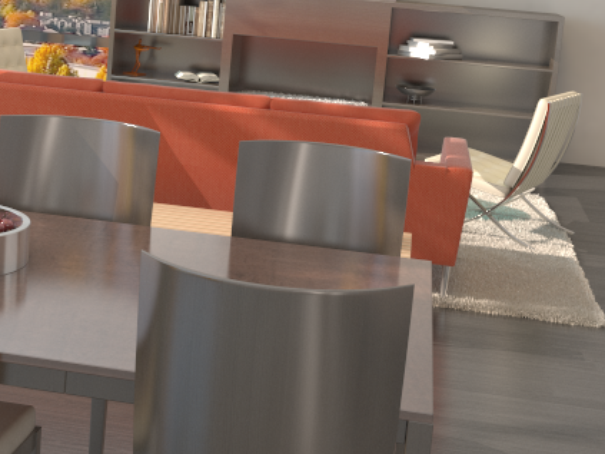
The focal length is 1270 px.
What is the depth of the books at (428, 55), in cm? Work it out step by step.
Endpoints: (394, 55), (461, 54)
True size ≈ 51.0 cm
Apparent size = √((461 - 394)² + (55 - 54)²) = 67 px
Distance = focal length × true size / apparent size = 1270 × 51.0 / 67 = 966.7 cm
